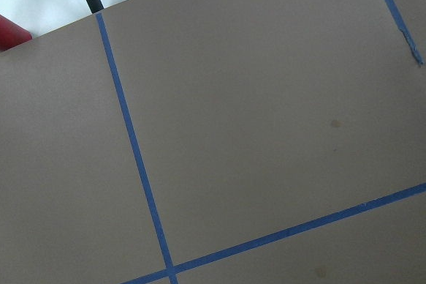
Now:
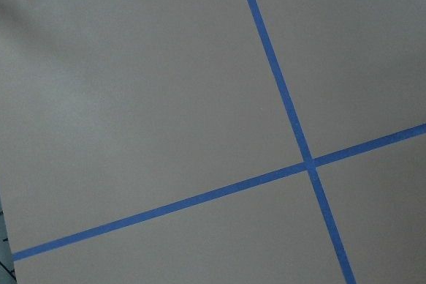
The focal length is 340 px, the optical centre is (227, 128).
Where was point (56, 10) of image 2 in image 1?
out of view
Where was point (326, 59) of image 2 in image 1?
[187, 178]
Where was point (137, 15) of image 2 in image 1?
[33, 131]
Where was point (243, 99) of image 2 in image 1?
[119, 212]
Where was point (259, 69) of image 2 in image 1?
[132, 184]
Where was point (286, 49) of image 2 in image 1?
[155, 168]
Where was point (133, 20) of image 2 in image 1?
[30, 136]
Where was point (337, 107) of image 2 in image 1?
[194, 220]
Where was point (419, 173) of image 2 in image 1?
[257, 281]
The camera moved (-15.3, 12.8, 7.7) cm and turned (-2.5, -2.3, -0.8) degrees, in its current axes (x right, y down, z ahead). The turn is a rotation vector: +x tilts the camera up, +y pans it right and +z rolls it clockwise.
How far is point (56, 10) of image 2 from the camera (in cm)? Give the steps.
Same point in image 1: out of view, so can't triangulate
Estimated depth ≈ 47.2 cm
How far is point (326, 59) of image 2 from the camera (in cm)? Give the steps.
Same point in image 1: (187, 178)
Lens distortion: small
Without the rotation = (187, 178) rotated by (2.5, 2.3, 0.8) degrees = (200, 162)
Disparity in x = 200 - 326 = -126 px
Pixels from centre = 200 - 227 = -27 px
Depth = (focal length · move right - pixels from centre · move ahead) / disparity = (340 · (-15.3) - (-27) · 7.7) / (-126) = (-5202 - (-207.9)) / (-126) = -4994.1 / (-126) = 39.6 cm
